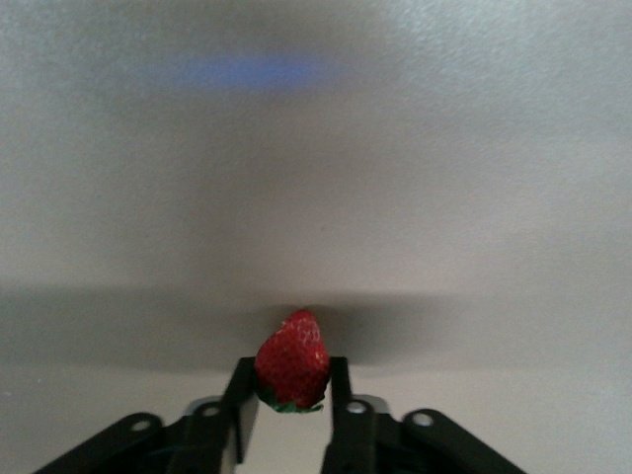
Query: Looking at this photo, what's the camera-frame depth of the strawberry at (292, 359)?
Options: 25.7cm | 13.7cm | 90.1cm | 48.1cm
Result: 13.7cm
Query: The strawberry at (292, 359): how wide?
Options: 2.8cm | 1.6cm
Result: 2.8cm
